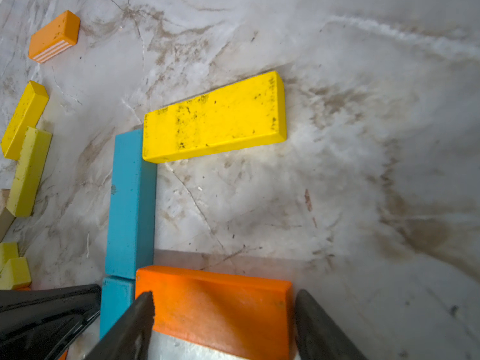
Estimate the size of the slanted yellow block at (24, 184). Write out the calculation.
Actual span ~ 8.9 cm
Edge pixels: (16, 216), (40, 130)
Apparent span = sqrt((40 - 16)**2 + (216 - 130)**2) = 89 px
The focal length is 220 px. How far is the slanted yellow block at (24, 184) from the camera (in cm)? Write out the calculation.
Distance from the camera = focal length * actual span / apparent span = 220 * 8.9 / 89 = 22.0 cm
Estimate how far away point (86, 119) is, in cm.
20.7
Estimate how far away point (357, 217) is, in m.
0.091
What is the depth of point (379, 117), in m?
0.091
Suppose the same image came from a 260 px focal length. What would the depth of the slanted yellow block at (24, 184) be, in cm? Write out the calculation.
Distance from the camera = focal length * actual span / apparent span = 260 * 8.9 / 89 = 26.0 cm
